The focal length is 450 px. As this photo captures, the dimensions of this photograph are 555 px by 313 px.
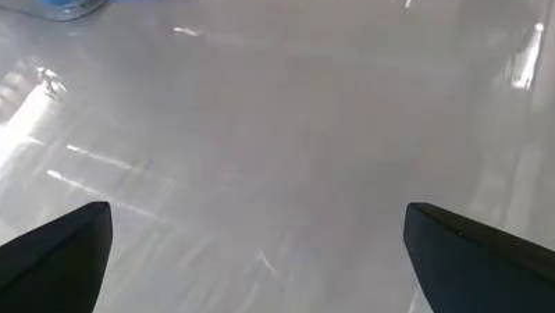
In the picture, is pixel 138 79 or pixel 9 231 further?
pixel 138 79

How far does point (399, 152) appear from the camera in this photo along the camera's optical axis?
7.61 inches

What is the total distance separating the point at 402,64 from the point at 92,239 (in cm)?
17.0

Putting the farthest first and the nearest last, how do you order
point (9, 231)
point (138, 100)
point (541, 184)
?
point (138, 100) → point (9, 231) → point (541, 184)

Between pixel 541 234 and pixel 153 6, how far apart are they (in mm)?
238

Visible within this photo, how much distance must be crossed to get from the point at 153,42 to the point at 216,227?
0.130 metres

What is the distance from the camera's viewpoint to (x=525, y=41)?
0.211 metres

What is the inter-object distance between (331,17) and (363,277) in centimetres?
13.9

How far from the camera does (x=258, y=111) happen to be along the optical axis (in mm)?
218

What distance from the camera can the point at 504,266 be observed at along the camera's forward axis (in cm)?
8.0

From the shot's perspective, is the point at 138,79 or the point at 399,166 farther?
the point at 138,79

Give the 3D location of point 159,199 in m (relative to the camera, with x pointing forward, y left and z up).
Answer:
(0.202, 0.054, -0.020)

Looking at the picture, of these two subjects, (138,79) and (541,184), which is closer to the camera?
(541,184)

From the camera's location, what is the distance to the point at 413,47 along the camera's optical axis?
22.1cm

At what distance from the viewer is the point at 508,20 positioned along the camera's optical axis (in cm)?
21.9

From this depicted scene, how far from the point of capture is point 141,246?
192mm

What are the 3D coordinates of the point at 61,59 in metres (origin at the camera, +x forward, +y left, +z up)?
(0.270, 0.137, 0.062)

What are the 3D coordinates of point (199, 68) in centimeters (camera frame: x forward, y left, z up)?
(24.2, 4.3, 4.8)

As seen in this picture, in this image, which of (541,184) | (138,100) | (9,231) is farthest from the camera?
(138,100)

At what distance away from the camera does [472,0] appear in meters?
0.229

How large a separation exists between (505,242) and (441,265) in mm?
14

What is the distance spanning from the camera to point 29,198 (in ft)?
0.712
